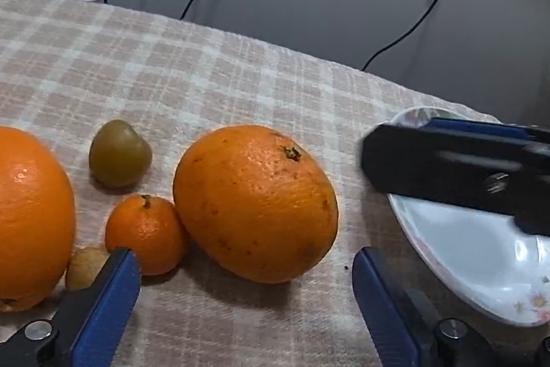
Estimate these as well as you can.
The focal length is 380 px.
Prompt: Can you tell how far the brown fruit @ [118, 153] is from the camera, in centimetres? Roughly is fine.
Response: 18 centimetres.

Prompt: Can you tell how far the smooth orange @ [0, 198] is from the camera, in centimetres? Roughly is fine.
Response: 11 centimetres.

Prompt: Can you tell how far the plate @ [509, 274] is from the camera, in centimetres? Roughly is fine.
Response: 21 centimetres.

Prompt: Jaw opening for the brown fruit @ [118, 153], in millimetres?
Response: 31 millimetres.

